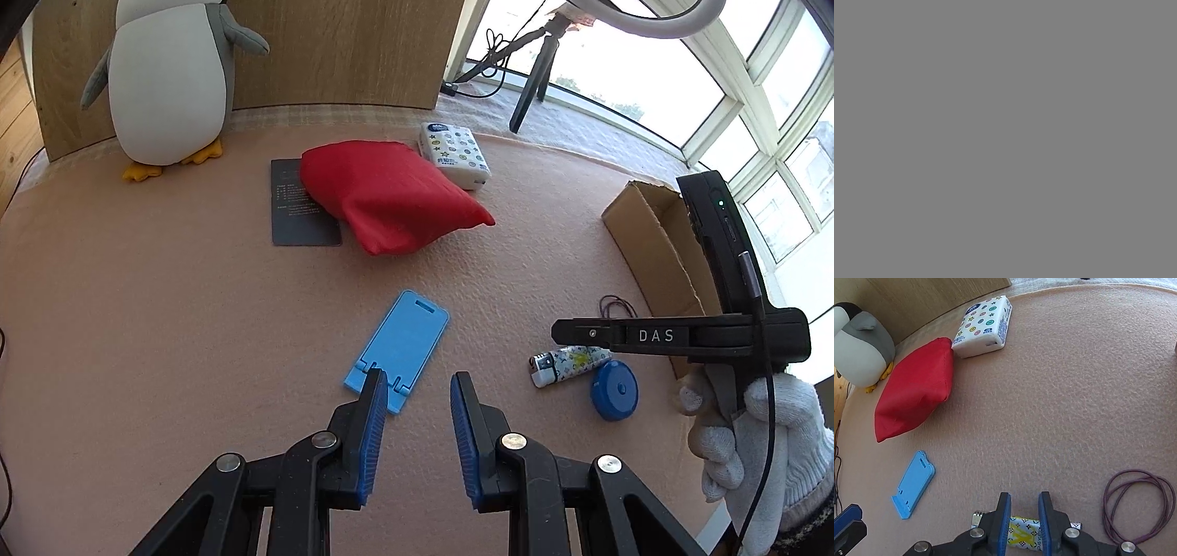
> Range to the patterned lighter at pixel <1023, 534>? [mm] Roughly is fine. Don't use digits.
One hundred seven millimetres.
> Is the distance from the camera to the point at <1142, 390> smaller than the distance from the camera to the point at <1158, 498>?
Nope.
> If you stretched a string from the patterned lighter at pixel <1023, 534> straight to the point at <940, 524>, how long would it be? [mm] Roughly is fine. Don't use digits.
Eighty-eight millimetres.
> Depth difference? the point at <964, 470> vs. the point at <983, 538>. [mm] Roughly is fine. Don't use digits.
Eighty-five millimetres.
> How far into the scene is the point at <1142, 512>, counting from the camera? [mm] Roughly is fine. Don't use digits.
Eighty-four millimetres.
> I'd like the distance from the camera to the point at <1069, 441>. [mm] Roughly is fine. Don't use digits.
One hundred twenty-three millimetres.
